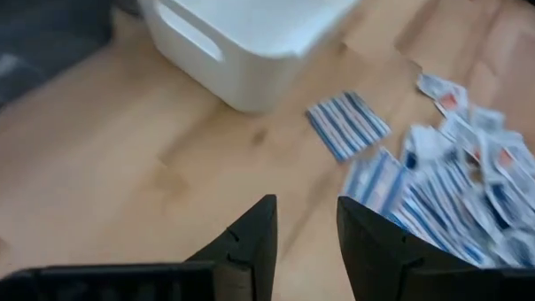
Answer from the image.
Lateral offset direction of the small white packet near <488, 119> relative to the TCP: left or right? right
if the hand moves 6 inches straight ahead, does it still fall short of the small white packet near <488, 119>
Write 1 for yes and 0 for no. 1
